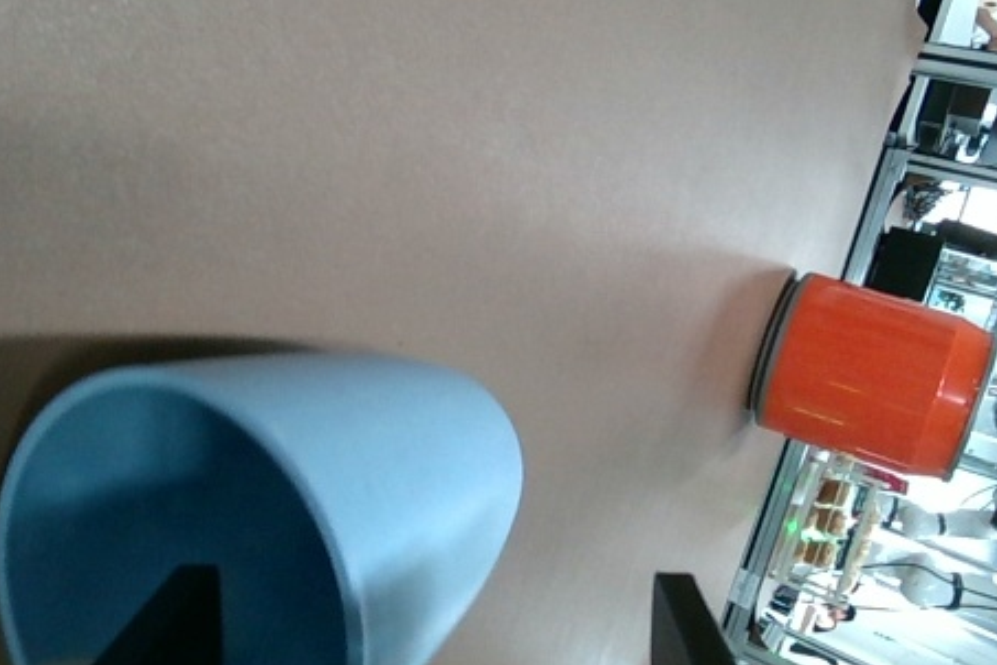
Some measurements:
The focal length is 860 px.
Are the gripper and the cup near (276, 573) aligned to within 3 centimeters?
=> no
From the fingertips, how far forward (along the gripper axis) is the cup near (276, 573) in centimetres?
=> 3.8
